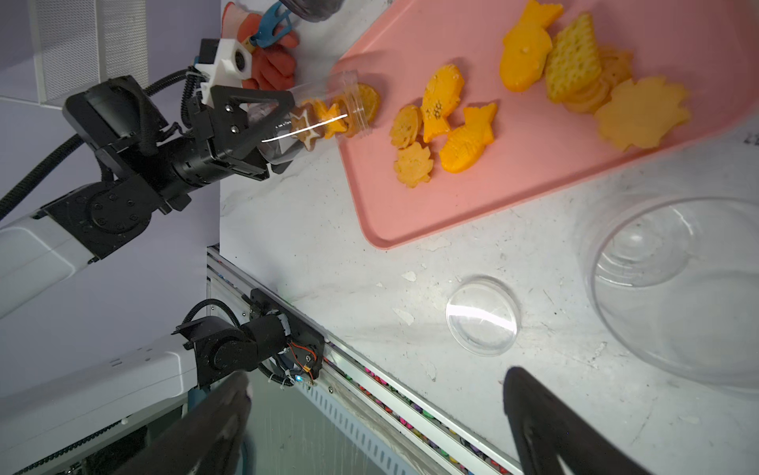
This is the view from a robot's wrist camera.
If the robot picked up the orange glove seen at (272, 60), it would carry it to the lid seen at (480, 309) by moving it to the right in the frame.
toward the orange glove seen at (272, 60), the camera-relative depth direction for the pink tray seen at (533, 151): farther
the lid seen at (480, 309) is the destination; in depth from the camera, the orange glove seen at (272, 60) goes closer
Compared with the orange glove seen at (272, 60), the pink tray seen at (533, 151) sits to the right in the photo.
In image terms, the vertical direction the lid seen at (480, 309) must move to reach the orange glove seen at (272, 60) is up.
